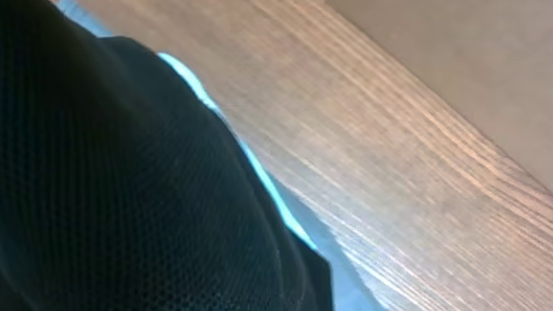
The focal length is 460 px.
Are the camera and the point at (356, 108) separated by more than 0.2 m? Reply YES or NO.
YES
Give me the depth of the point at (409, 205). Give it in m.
0.40 m
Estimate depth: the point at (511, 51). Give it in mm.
340 mm
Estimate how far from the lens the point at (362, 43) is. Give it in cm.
41 cm
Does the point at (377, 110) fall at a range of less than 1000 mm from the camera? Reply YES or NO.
YES
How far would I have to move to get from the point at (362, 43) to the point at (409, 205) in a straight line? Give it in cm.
14 cm
